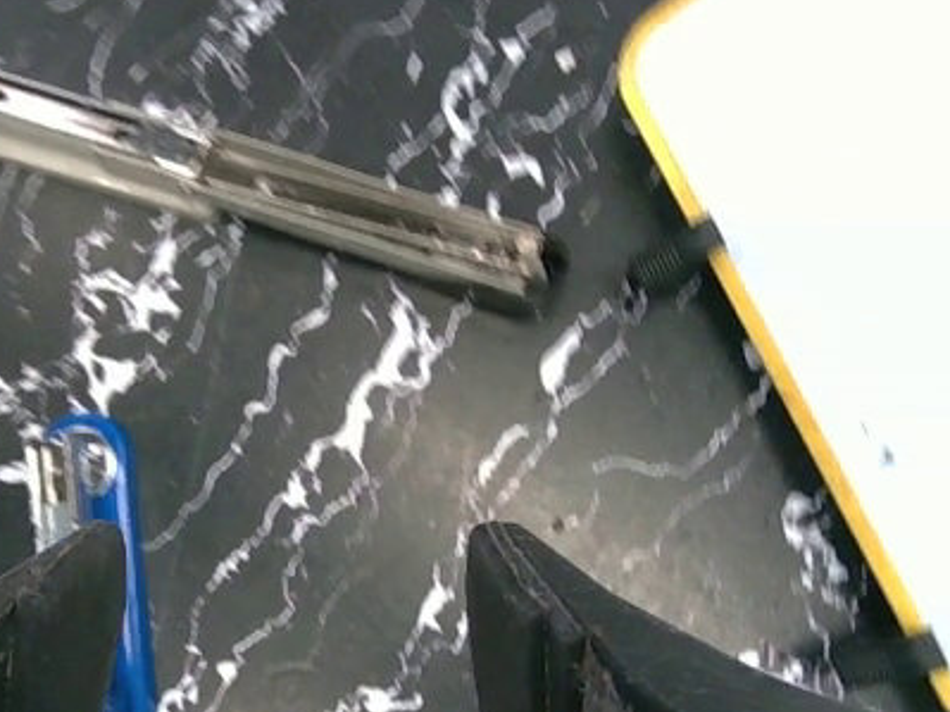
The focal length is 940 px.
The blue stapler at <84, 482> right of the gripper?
nope

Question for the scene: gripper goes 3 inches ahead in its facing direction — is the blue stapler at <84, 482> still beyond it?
yep

